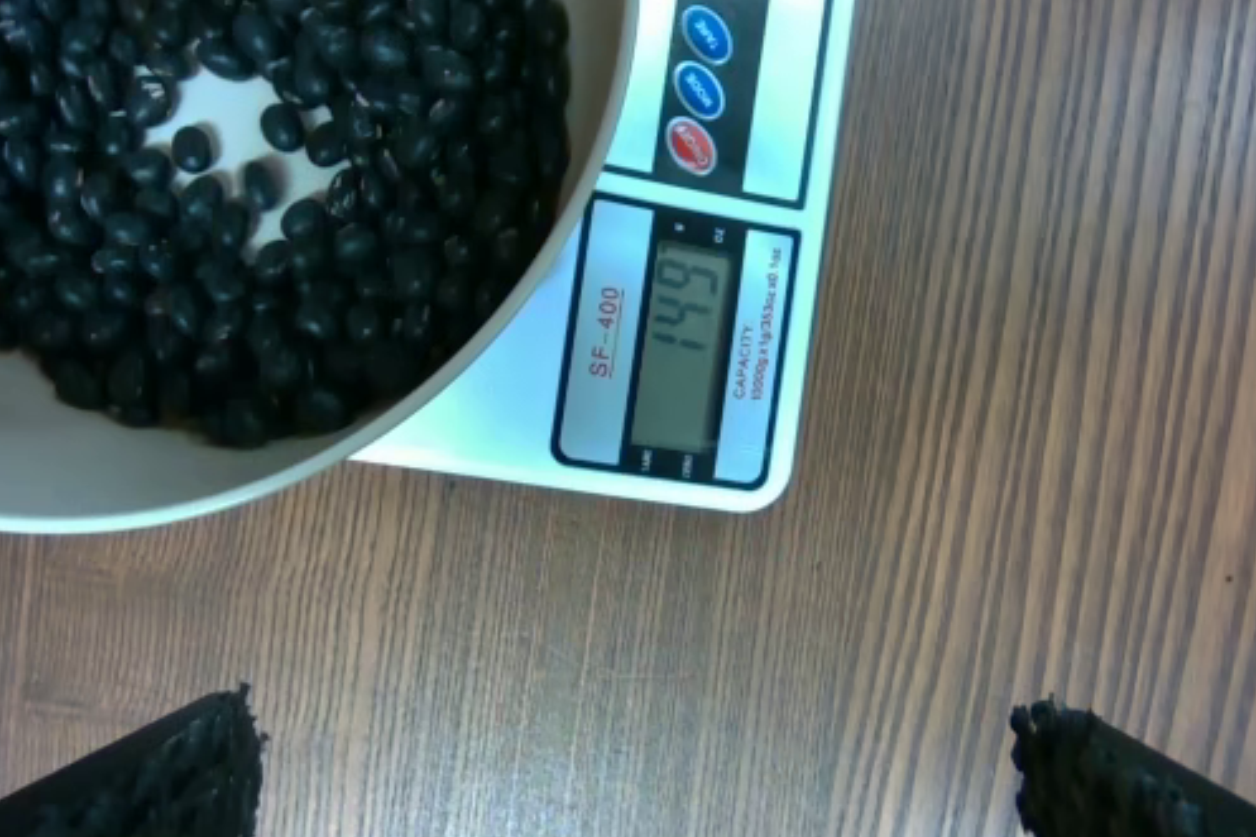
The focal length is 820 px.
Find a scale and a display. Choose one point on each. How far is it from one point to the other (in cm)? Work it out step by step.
Scale: at (625, 398), depth: about 20.3 cm
Display: at (676, 400), depth: about 20.5 cm
Gap in the image plane: about 1.2 cm
Depth gap = 20.5 - 20.3 = 0.2 cm
Straight-line distance = sqrt(gap in the image plane^2 + depth gap^2) = sqrt(1.2^2 + 0.2^2) = 1.2 cm
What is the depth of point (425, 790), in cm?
21.8
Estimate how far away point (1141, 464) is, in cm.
22.7
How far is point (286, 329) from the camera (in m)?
0.173
